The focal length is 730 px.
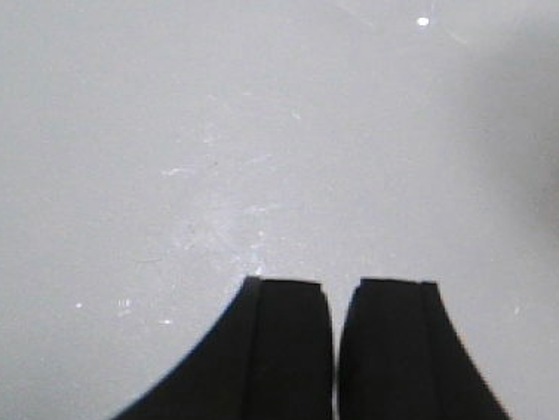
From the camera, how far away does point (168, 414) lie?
0.081m

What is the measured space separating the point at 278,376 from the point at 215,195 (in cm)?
29.8

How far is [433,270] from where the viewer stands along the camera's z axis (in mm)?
361

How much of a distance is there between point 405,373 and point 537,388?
25.9cm

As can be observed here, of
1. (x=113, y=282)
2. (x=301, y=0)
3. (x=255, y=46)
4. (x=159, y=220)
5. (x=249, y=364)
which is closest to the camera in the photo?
(x=249, y=364)

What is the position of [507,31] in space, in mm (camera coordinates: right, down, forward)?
(157, -122, 484)

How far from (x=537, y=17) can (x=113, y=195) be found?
31.6 cm

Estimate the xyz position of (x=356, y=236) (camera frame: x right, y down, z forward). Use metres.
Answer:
(0.040, 0.014, 0.373)

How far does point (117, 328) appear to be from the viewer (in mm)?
337

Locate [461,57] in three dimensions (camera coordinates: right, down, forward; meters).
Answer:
(0.120, -0.100, 0.465)

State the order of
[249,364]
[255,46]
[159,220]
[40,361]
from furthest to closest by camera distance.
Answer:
1. [255,46]
2. [159,220]
3. [40,361]
4. [249,364]

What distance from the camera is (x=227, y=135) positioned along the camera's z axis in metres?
0.414

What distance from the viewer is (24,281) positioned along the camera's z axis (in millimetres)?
351

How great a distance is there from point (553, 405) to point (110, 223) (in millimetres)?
227

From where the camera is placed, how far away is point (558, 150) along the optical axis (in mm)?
415

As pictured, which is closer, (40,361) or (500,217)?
(40,361)

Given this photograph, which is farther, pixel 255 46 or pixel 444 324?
pixel 255 46

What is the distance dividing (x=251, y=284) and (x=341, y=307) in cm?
23.9

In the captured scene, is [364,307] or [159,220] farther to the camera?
[159,220]

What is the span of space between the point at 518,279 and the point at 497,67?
0.164 meters

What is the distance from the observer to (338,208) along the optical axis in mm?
384

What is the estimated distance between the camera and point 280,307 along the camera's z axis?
10.8 centimetres

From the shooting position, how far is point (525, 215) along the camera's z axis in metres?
0.385
